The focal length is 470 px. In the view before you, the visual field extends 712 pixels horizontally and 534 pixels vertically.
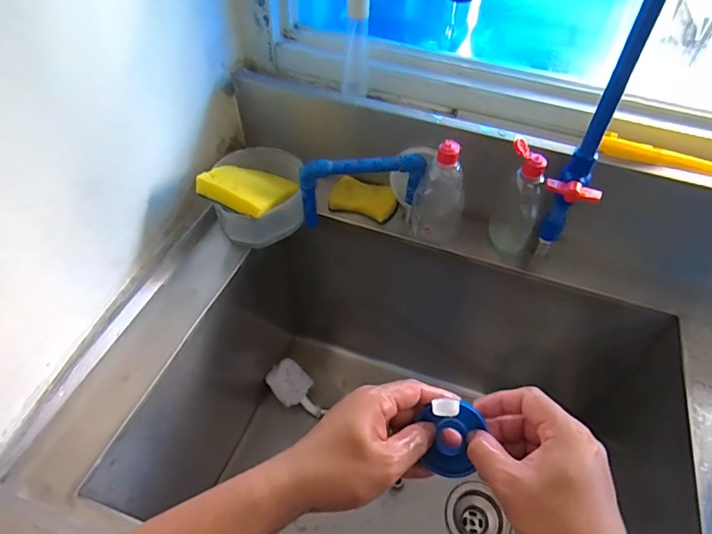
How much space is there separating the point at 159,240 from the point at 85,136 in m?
0.193

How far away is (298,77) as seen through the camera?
30.89 inches

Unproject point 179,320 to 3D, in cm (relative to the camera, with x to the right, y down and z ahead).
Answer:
(-22.4, 6.8, 60.9)

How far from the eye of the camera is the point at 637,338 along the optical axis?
740 millimetres

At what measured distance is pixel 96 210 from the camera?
1.793 feet

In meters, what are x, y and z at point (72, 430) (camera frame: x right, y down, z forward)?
(-0.302, 0.175, 0.515)

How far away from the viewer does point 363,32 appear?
2.209ft

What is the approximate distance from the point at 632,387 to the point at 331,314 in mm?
592

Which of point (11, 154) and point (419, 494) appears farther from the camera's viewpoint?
point (419, 494)

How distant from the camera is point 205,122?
738 mm

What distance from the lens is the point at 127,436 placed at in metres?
0.529

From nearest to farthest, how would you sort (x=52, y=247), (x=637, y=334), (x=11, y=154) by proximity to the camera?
(x=11, y=154)
(x=52, y=247)
(x=637, y=334)

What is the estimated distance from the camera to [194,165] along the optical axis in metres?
0.762

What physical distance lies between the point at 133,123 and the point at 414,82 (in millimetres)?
403

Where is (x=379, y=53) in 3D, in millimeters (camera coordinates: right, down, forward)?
(36, -319, 700)

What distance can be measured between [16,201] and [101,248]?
13.3cm

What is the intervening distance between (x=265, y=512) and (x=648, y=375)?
63.1 cm

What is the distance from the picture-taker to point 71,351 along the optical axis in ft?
1.801

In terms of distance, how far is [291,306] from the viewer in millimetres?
975

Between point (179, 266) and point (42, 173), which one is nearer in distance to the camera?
point (42, 173)

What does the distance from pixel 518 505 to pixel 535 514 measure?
1.1 cm

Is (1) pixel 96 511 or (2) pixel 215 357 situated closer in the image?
(1) pixel 96 511

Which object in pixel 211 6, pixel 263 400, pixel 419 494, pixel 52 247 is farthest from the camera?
pixel 263 400
